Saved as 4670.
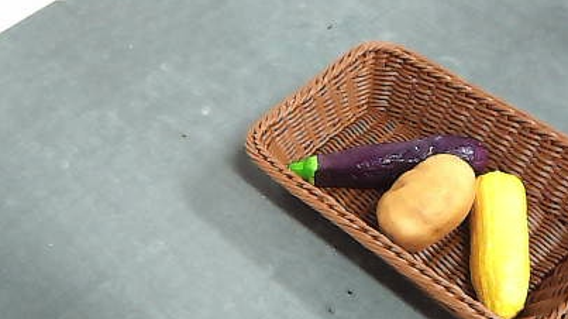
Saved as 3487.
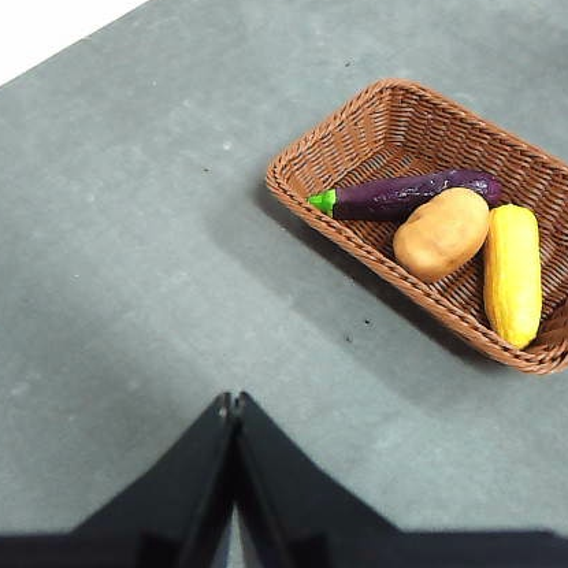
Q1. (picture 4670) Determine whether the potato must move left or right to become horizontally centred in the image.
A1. left

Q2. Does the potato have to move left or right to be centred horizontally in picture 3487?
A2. left

